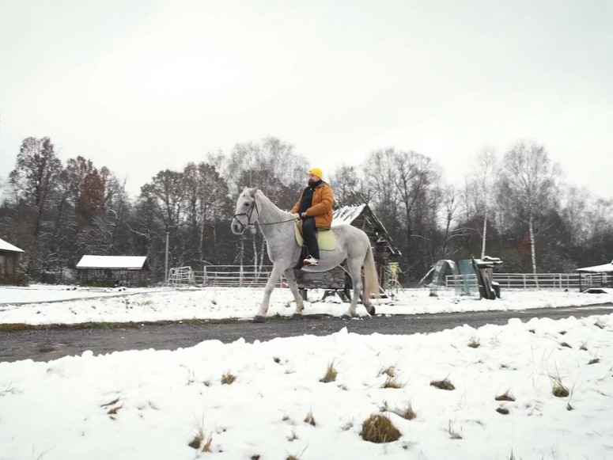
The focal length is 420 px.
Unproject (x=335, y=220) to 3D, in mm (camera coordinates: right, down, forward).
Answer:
(1485, -487, 21433)

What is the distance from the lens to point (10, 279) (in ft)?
112

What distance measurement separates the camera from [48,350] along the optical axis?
4.16 metres

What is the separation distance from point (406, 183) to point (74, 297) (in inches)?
1649

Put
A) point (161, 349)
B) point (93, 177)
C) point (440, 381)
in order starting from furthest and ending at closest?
1. point (93, 177)
2. point (161, 349)
3. point (440, 381)

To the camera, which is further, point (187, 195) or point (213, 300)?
point (187, 195)

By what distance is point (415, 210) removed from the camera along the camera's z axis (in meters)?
51.9

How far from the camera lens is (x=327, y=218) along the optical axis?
8.78 meters

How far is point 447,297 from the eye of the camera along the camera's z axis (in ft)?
74.0

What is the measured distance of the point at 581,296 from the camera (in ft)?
69.8

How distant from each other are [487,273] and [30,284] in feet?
128

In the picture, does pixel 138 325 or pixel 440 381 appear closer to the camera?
pixel 440 381

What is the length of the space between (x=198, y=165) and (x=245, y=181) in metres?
8.56

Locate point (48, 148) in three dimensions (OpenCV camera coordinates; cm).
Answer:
(-3117, -984, 4944)

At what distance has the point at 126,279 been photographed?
43.6 meters

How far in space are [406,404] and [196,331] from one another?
383 centimetres

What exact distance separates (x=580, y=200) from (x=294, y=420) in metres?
72.9

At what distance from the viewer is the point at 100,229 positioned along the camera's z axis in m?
51.1

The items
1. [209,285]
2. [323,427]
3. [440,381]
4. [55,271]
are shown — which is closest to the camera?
[323,427]

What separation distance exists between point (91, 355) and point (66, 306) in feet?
28.1

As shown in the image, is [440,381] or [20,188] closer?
[440,381]

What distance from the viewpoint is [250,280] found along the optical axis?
37.3m

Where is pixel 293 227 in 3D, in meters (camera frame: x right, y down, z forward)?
(-0.27, -0.05, 8.64)
